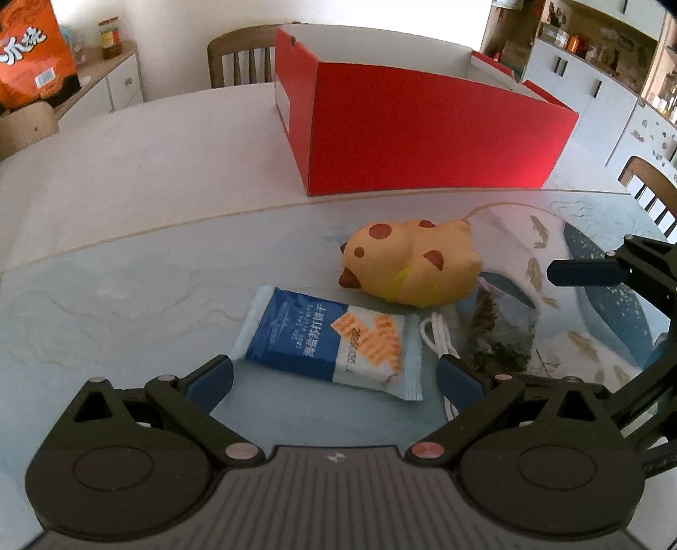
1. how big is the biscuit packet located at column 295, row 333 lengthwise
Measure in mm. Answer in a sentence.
Physically, the biscuit packet located at column 295, row 333 is about 96 mm in length.
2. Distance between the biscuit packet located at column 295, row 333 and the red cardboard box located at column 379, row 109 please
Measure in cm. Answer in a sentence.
The straight-line distance between the biscuit packet located at column 295, row 333 and the red cardboard box located at column 379, row 109 is 15.3 cm.
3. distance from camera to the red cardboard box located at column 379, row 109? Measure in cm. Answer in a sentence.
The depth of the red cardboard box located at column 379, row 109 is 18.9 cm.
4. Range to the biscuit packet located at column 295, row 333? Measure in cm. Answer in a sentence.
From the viewpoint of this photo, the biscuit packet located at column 295, row 333 is 15.4 cm away.
